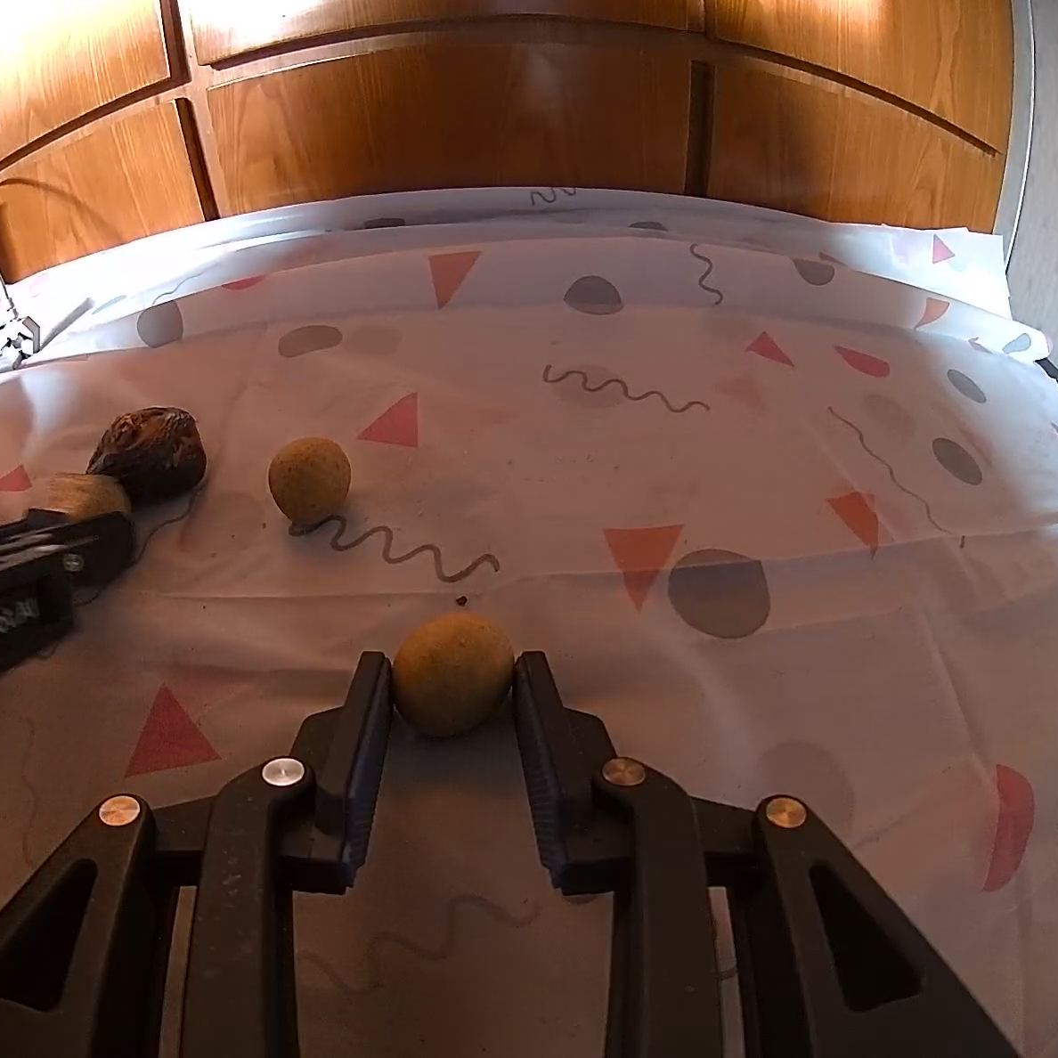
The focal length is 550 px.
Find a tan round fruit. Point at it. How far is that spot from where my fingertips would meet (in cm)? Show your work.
Where the fingertips would meet: pixel (454, 673), depth: about 12.9 cm
Tan round fruit: pixel (452, 673), depth: about 11.1 cm
Ahead = object depth - fingertip depth = 11.1 - 12.9 = -1.8 cm
Right of the fingertips: about -0.1 cm
Down from the fingertips: about -0.5 cm
Total distance = sqrt(ahead^2 + right^2 + down^2) = sqrt((-1.8)^2 + (-0.1)^2 + (-0.5)^2) = 1.9 cm
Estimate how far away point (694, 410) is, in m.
0.196
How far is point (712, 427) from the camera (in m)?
0.188
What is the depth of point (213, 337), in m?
0.259
